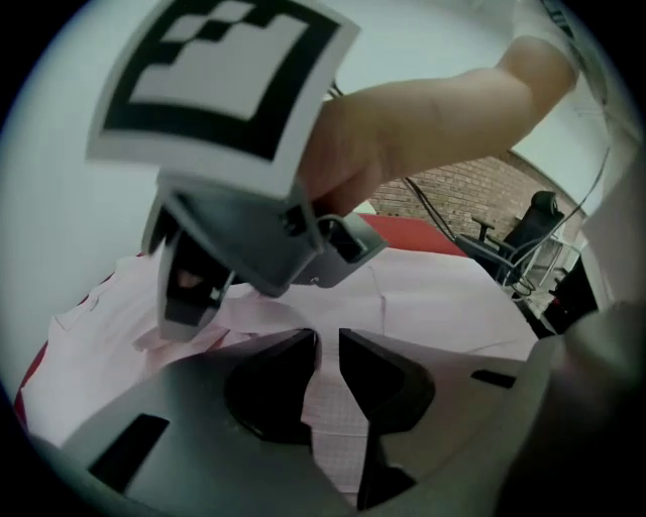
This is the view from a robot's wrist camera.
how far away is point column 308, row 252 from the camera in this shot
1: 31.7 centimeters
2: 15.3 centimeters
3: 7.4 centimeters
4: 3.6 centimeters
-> 3
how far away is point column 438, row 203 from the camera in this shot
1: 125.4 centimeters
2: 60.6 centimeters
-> 1
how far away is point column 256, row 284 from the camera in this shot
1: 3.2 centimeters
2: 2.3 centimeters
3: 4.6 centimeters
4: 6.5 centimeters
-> 4
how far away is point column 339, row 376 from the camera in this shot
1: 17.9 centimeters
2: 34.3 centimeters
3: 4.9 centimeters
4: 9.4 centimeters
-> 4
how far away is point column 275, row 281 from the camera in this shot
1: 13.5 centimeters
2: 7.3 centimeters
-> 2
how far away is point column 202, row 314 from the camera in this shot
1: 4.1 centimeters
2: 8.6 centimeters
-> 2
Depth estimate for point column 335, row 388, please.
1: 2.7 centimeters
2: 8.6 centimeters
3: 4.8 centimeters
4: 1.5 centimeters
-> 2
